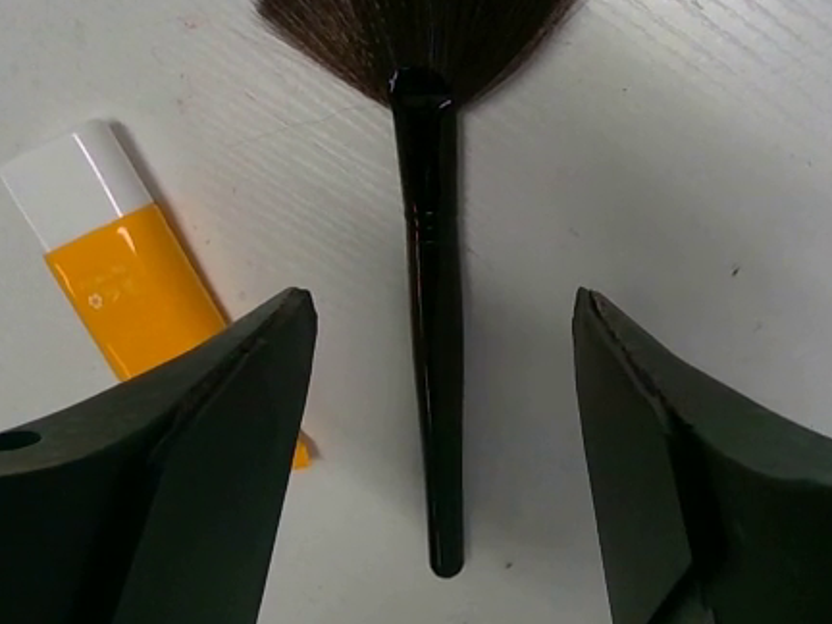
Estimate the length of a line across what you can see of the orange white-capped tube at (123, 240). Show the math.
Physical size ≈ 3.4 cm
Endpoints: (57, 281), (162, 217)
Size in pixels = √((162 - 57)² + (281 - 217)²) = 123 px
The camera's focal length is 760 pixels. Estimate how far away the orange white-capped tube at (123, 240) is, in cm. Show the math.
Distance = focal length × physical size / size in pixels = 760 × 3.4 / 123 = 21.0 cm
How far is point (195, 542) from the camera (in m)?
0.089
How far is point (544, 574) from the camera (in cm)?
23.1
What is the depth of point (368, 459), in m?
0.229
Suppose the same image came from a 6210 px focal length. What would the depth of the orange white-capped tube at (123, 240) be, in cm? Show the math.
Distance = focal length × physical size / size in pixels = 6210 × 3.4 / 123 = 171.7 cm
